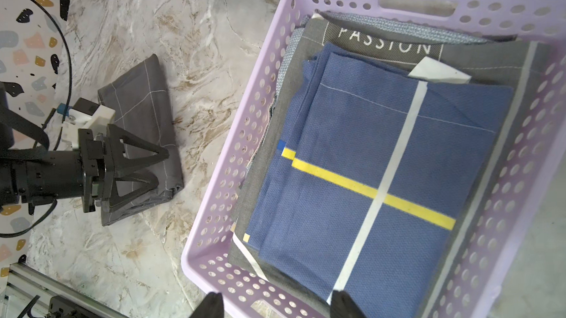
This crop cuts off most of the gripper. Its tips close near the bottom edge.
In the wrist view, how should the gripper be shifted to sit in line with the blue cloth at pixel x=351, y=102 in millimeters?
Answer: right 69 and up 53
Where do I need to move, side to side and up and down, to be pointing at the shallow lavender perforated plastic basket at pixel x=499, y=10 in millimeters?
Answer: right 174 and up 120
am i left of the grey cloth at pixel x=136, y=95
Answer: No.
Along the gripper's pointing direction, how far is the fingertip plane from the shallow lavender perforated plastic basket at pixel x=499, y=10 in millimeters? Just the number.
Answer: 152
